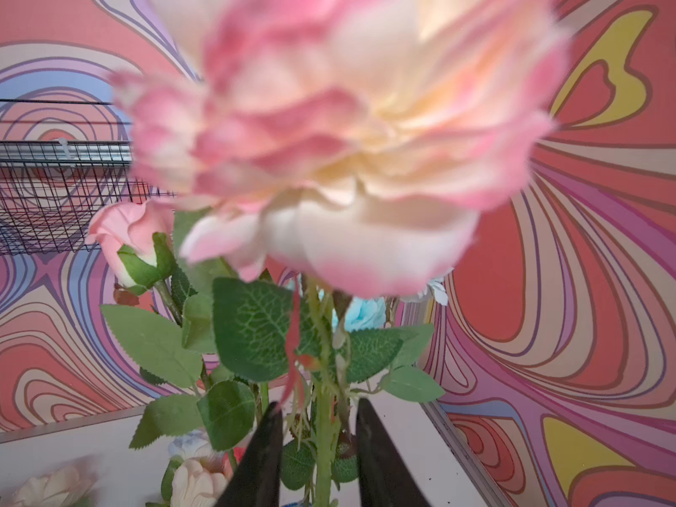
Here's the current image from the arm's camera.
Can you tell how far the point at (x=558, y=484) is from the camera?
16.1 in
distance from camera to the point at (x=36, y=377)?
18.4 in
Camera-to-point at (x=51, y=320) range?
17.7 in
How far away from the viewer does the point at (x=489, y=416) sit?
20.1 in
